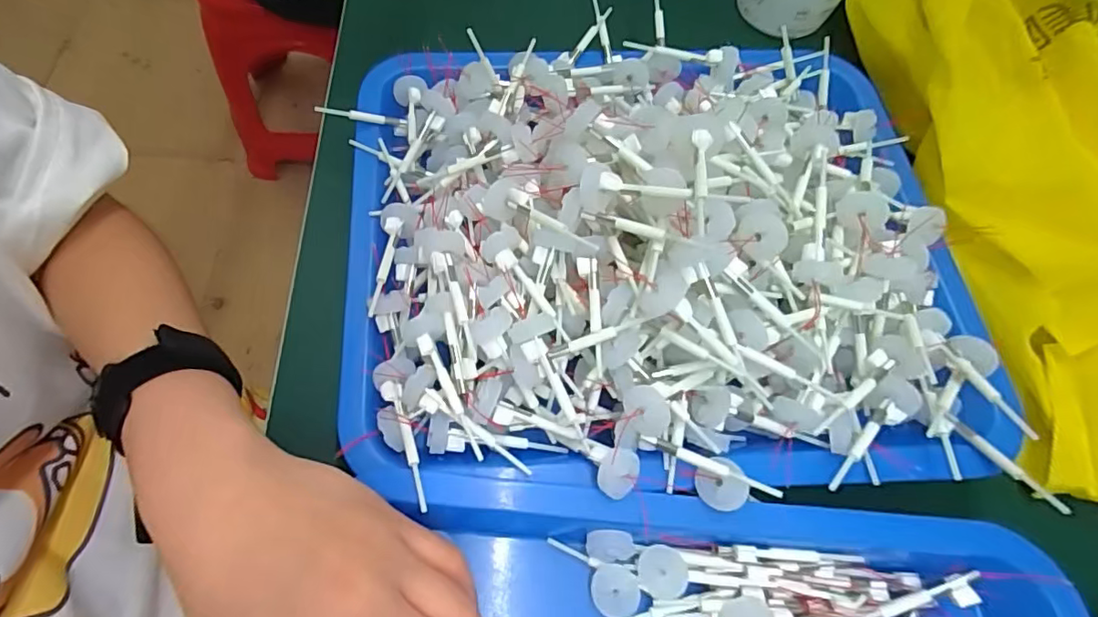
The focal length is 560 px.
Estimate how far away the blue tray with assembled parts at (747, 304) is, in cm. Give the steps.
Edge pixels: (375, 426), (1023, 417)
Actual span: about 33.0 cm
Span in the image = sqrt((1023 - 375)^2 + (426 - 417)^2) = 648 px
Depth = focal length * actual span / span in the image = 560 * 33.0 / 648 = 28.5 cm
